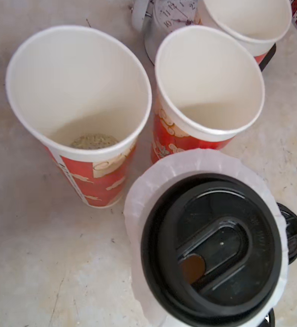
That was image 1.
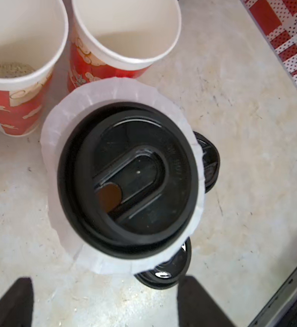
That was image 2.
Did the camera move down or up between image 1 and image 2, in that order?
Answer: Down.
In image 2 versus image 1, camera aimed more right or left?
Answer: Right.
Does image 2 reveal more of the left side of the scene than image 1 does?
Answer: No.
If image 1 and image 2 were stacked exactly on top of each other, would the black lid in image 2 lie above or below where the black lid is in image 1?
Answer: Above.
